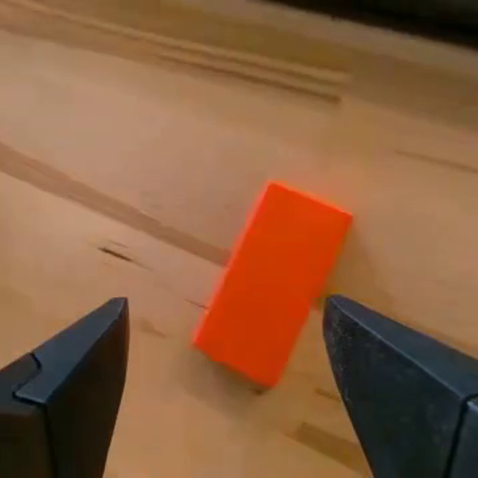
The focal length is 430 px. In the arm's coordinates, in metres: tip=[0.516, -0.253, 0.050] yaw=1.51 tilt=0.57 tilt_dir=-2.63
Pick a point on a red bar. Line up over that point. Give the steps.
Red bar: at (275, 282)
Going straight down, the gripper lands at: (255, 307)
Error right in the picture: about 0.006 m
Error up in the picture: about 0.008 m
Picture right, in the arm's axes = (cos(yaw), sin(yaw)) = (cos(1.51), sin(1.51)) = (0.061, 0.998)
Picture up, in the arm's axes = (-sin(yaw), cos(yaw)) = (-0.998, 0.061)
Move = error right * picture right + error up * picture up = 0.006 * (0.061, 0.998) + 0.008 * (-0.998, 0.061) = (-0.008, 0.006) m
New position = tip + move = (0.516, -0.253) + (-0.008, 0.006) = (0.508, -0.247) m
Distance to move = sqrt((-0.008)^2 + 0.006^2) = 0.010 m
Already lined up (within 0.02 m)? 0.010 < 0.02, so yes
